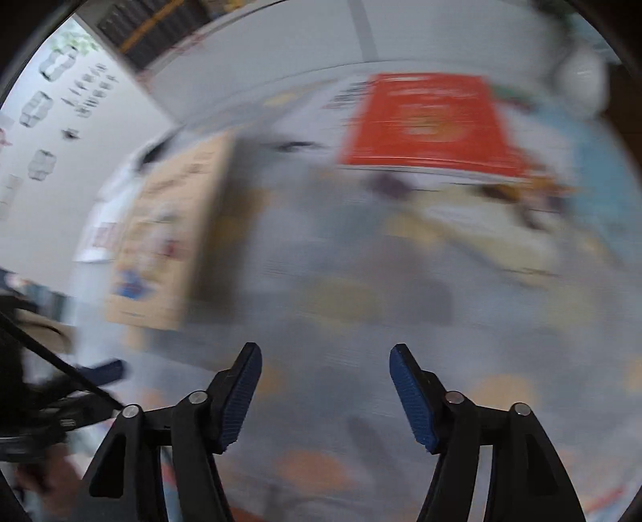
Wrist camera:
1. I'd like the distance from the camera to the surface at 433,186.
Approximately 7.6 in.
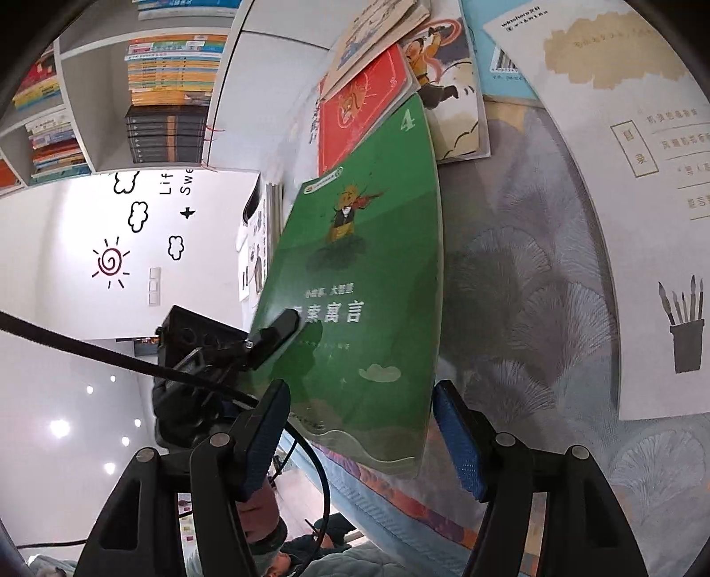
2. I'd like the distance from the camera to the surface at 506,180.
Approximately 4.3 in.
